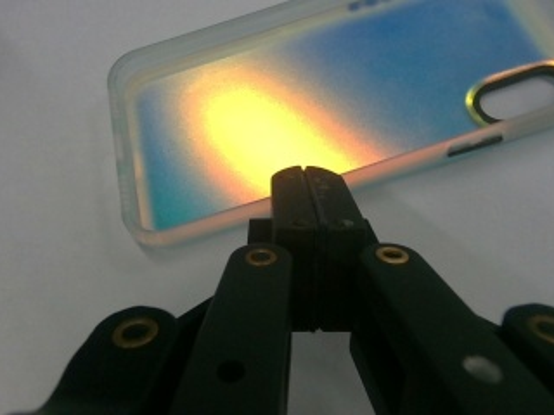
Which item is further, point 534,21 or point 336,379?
point 534,21

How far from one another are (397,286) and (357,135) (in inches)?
2.60

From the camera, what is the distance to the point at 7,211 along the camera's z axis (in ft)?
0.427

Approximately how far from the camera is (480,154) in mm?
109

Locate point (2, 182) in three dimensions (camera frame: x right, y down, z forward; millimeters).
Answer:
(-99, -9, 135)

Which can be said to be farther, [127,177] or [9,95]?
[9,95]

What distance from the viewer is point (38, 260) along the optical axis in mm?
121

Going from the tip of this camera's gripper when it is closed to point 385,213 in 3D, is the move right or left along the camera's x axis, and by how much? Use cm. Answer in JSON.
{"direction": "right", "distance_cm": 2.2}

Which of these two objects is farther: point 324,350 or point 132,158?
point 132,158

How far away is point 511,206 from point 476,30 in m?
0.063

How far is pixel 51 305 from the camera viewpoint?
0.114 m

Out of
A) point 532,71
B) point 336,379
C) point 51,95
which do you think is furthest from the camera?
point 51,95

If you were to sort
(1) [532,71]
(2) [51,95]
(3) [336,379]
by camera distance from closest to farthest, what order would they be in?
(3) [336,379] → (1) [532,71] → (2) [51,95]

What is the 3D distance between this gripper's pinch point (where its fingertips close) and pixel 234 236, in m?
0.021

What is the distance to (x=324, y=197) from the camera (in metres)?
0.086

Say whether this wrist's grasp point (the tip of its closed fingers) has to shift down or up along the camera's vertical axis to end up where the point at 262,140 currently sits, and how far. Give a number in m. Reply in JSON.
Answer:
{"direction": "up", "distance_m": 0.028}

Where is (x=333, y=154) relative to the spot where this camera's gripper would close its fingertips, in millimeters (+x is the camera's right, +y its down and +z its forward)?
(9, -23, 4)

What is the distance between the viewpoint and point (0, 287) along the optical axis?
120 millimetres

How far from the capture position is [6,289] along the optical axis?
11.9cm

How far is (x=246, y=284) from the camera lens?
6.2 centimetres

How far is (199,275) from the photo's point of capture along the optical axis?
110 millimetres

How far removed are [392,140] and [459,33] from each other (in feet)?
0.154

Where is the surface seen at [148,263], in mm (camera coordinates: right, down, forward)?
(-39, 17, 114)

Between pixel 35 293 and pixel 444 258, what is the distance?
0.122 meters

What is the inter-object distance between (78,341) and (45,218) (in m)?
0.044

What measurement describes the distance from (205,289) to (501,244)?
81mm

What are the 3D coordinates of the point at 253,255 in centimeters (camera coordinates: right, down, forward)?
(-0.4, 0.9, 7.1)
